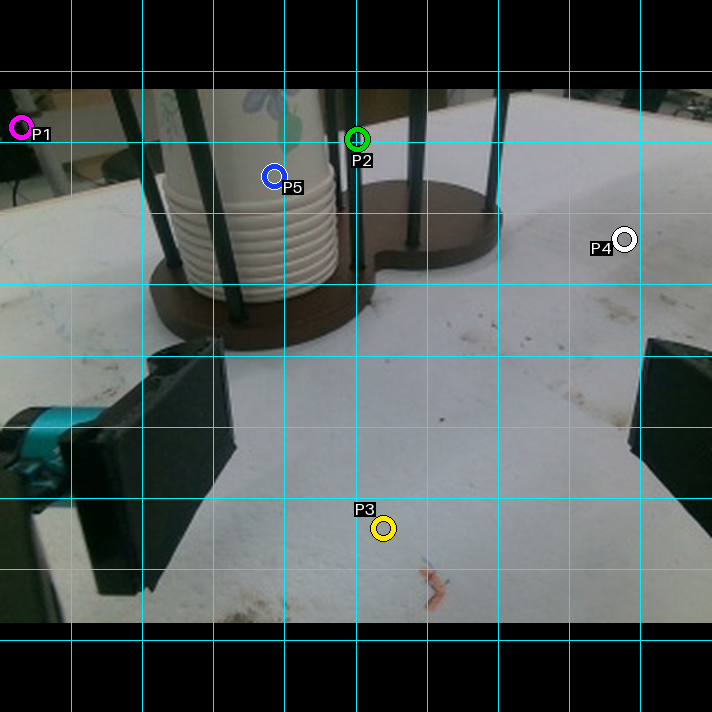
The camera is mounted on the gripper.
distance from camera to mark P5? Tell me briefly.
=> It's 18.3 centimeters away.
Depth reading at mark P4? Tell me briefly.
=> Close to 28.0 centimeters.
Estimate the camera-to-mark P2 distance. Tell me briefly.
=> About 19.9 centimeters.
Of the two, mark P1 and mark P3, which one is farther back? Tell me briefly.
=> Mark P1 is further.
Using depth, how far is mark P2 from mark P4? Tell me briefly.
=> My estimate is 18.1 centimeters.
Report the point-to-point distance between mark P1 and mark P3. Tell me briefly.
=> It's about 238.5 centimeters.
